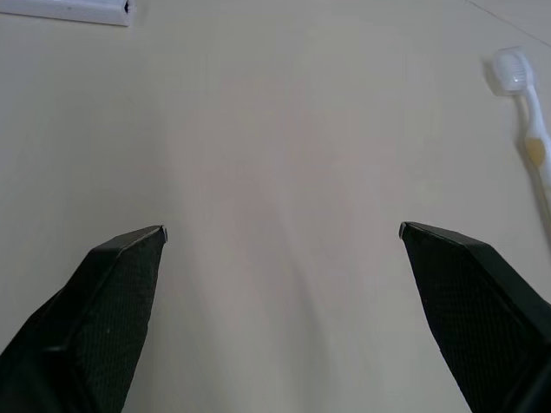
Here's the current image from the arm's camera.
sensor-to-toothbrush at (x=530, y=128) distance: 25.7cm.
sensor-to-spot at pixel (x=534, y=216) distance: 23.5cm.
sensor-to-spot at pixel (x=106, y=394) distance: 6.2cm.
sensor-to-spot at pixel (x=547, y=266) distance: 22.1cm.
sensor-to-spot at pixel (x=167, y=157) distance: 18.6cm.
sensor-to-spot at pixel (x=130, y=334) distance: 7.2cm.
the spot at pixel (x=241, y=271)–the toothbrush at (x=530, y=128) distance: 24.4cm.
straight-line distance the spot at pixel (x=167, y=157) to the spot at pixel (x=130, y=334): 12.9cm.
